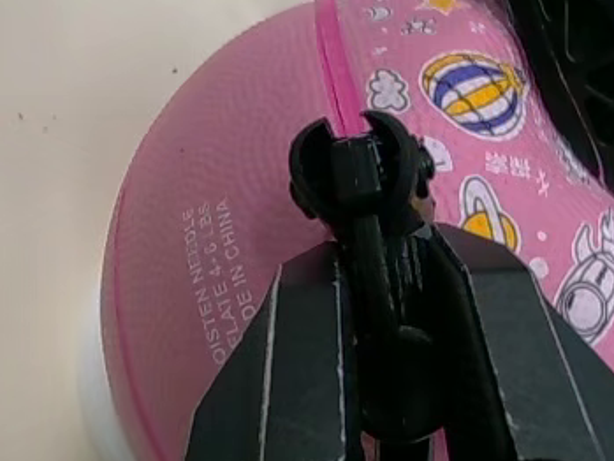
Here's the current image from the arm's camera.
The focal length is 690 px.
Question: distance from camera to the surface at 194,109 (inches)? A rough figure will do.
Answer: 5

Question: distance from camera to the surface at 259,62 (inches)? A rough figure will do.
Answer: 5

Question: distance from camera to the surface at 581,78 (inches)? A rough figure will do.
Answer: 5

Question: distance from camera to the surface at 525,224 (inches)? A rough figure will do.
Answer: 5

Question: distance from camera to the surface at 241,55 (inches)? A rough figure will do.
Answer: 6

